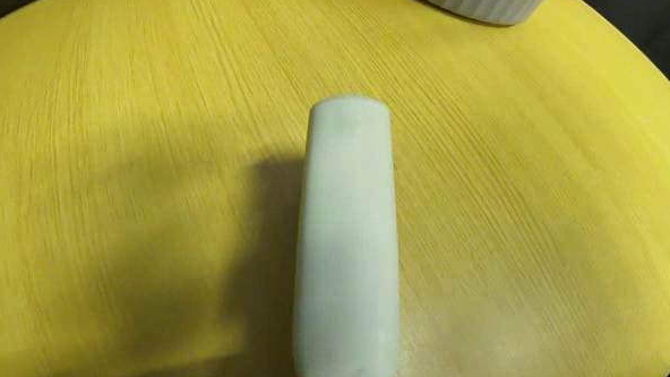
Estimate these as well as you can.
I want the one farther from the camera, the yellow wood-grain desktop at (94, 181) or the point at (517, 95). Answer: the point at (517, 95)
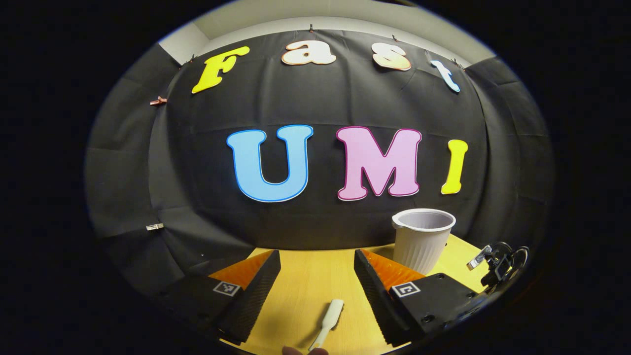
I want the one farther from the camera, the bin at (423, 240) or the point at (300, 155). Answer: the point at (300, 155)
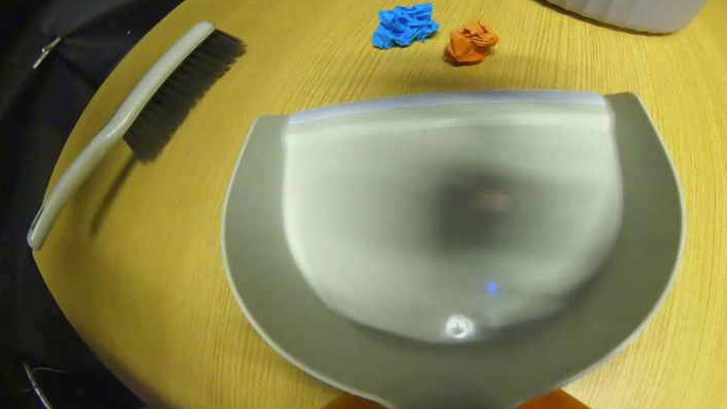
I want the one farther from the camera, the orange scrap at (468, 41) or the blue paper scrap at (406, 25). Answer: the blue paper scrap
